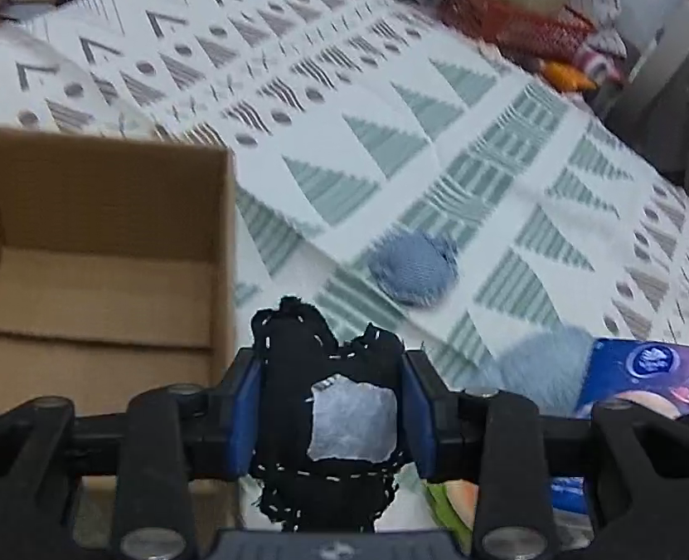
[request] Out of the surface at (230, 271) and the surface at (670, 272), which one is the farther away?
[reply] The surface at (670, 272)
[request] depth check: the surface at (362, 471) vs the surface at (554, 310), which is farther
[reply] The surface at (554, 310)
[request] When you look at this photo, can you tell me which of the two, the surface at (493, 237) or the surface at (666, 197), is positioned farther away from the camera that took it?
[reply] The surface at (666, 197)
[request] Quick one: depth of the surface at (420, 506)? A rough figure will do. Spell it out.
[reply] Thirty-two centimetres
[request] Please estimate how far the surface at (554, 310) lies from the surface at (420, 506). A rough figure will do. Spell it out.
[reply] Nineteen centimetres
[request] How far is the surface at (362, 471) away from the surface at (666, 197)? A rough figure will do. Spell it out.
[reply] Fifty-seven centimetres
